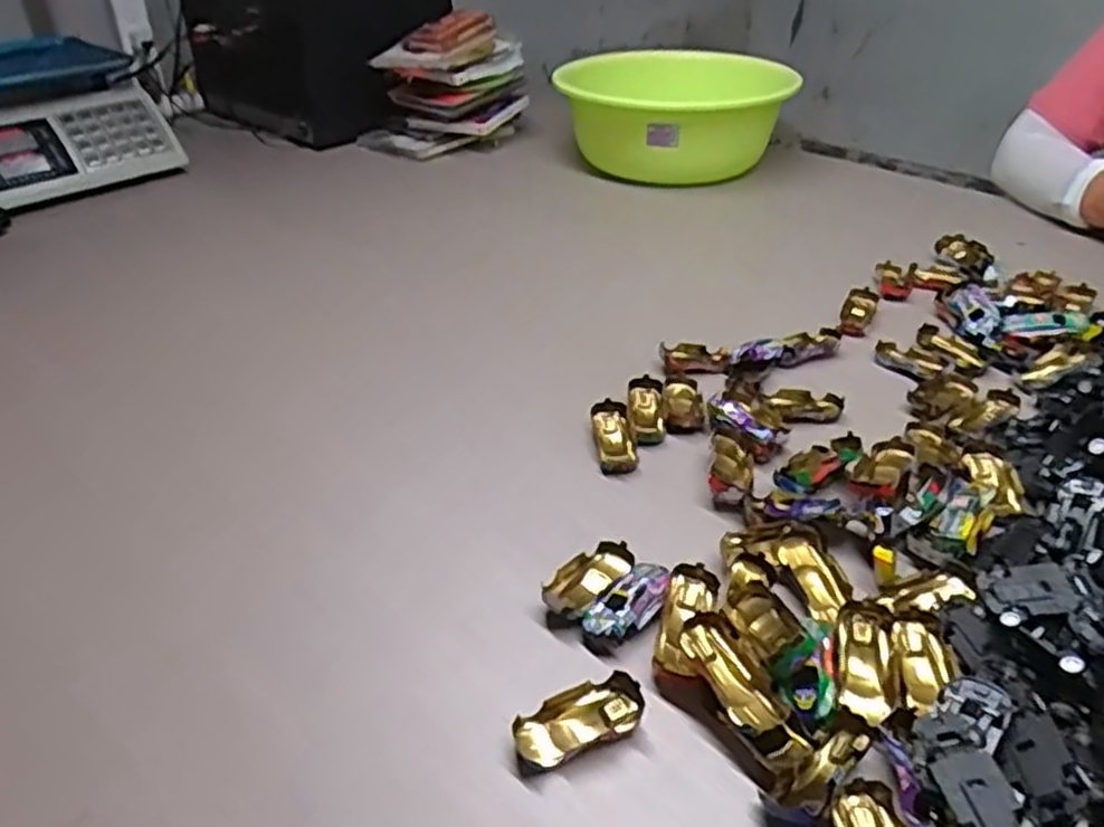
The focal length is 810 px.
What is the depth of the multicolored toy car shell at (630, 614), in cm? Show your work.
Edge pixels: (586, 646), (667, 569)
Actual size ≈ 6.2 cm
Apparent size = √((667 − 586)² + (646 − 569)²) = 112 px
Depth = focal length × actual size / apparent size = 810 × 6.2 / 112 = 44.8 cm
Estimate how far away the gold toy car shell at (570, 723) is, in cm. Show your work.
Edge pixels: (514, 750), (642, 694)
Actual size ≈ 6.8 cm
Apparent size = √((642 − 514)² + (750 − 694)²) = 140 px
Depth = focal length × actual size / apparent size = 810 × 6.8 / 140 = 39.3 cm
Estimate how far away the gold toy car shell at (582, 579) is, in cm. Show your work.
Edge pixels: (627, 545), (548, 625)
Actual size ≈ 6.6 cm
Apparent size = √((627 − 548)² + (625 − 545)²) = 112 px
Depth = focal length × actual size / apparent size = 810 × 6.6 / 112 = 47.7 cm
